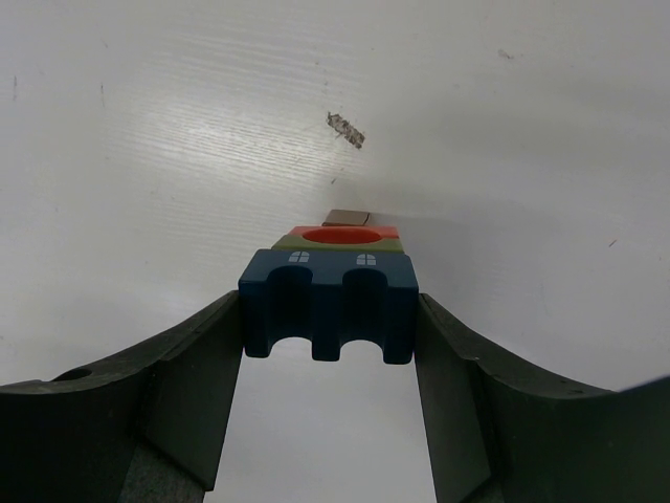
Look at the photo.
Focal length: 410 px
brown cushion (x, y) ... No brown cushion visible.
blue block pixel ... (330, 302)
